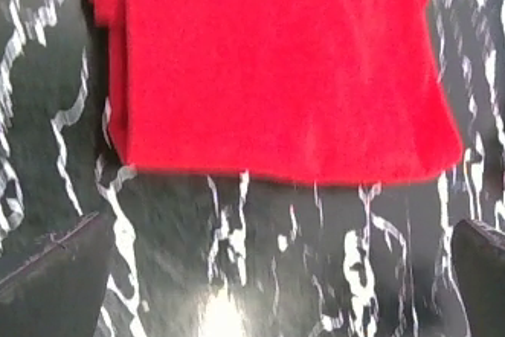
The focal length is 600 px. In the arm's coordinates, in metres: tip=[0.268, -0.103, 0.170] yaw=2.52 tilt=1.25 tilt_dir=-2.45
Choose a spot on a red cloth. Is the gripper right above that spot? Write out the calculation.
Red cloth: at (269, 41)
Spot straight below the gripper: (69, 282)
Gap right in the image ≈ 0.084 m
Gap up in the image ≈ 0.137 m
Image right, in the arm's axes = (cos(yaw), sin(yaw)) = (cos(2.52), sin(2.52)) = (-0.813, 0.582)
Image up, in the arm's axes = (-sin(yaw), cos(yaw)) = (-0.582, -0.813)
Move = gap right × image right + gap up × image up = 0.084 × (-0.813, 0.582) + 0.137 × (-0.582, -0.813) = (-0.148, -0.062) m
New position = tip + move = (0.268, -0.103) + (-0.148, -0.062) = (0.120, -0.165) m
Distance to move = √((-0.148)² + (-0.062)²) = 0.160 m
Lined up (within 0.02 m)? 0.160 ≥ 0.02, so no
